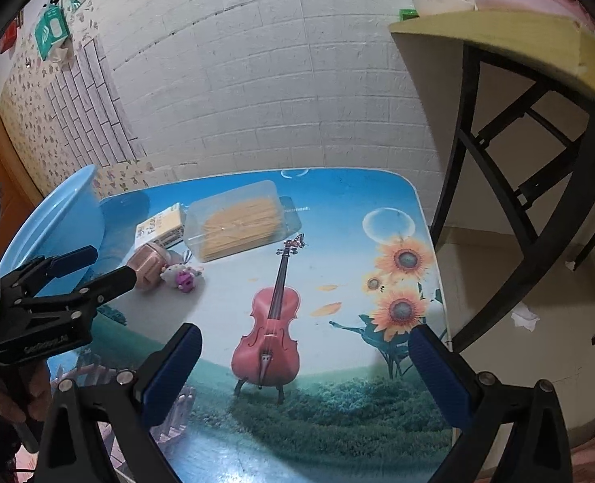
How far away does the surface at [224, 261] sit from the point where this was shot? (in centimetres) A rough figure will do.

About 22 cm from the camera.

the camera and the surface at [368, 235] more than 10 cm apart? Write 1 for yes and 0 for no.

1

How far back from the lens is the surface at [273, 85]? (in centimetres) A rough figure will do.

Roughly 57 cm from the viewpoint.

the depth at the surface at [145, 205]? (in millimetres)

It's 323 mm away.

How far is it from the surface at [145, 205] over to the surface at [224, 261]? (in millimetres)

roughly 212 mm

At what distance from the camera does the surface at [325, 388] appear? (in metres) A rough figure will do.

Its depth is about 0.13 m.

